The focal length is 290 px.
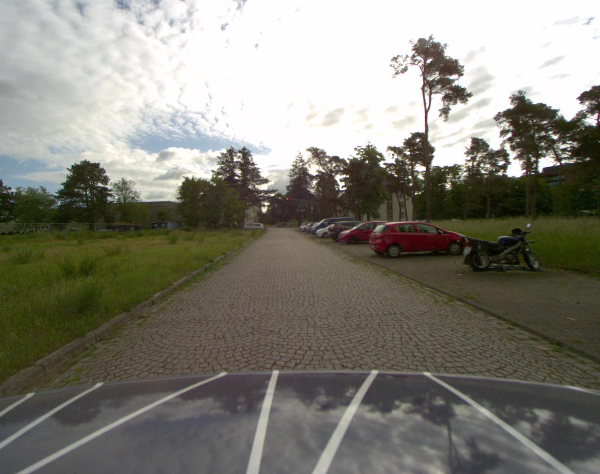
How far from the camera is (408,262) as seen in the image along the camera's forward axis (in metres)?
12.2

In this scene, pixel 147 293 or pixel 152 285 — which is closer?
pixel 147 293

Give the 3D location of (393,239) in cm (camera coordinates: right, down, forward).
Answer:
(374, 10, 1227)

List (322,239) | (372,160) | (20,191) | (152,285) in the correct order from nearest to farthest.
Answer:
(152,285) → (322,239) → (372,160) → (20,191)

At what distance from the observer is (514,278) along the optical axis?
8.65 metres

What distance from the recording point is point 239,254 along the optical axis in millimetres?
15597

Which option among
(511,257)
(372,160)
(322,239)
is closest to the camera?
(511,257)

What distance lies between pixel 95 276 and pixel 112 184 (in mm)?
78644

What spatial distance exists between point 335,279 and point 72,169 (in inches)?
3284

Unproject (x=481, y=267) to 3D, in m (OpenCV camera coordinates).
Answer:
(4.90, 0.82, 8.53)

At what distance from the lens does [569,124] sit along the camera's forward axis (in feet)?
148

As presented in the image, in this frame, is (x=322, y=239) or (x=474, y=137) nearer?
(x=322, y=239)

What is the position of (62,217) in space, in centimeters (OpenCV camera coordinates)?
(-5594, -464, 6418)

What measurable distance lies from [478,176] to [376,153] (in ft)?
113

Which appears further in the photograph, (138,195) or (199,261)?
(138,195)

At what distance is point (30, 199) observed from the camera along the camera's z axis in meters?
69.3

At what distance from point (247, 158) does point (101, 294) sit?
228 feet

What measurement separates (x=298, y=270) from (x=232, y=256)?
6286mm

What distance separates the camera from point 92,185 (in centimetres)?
6823

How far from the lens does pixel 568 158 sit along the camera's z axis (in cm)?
5728

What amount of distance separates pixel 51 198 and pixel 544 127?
104m

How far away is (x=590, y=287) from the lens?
7.62m

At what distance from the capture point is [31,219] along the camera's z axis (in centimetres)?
7138
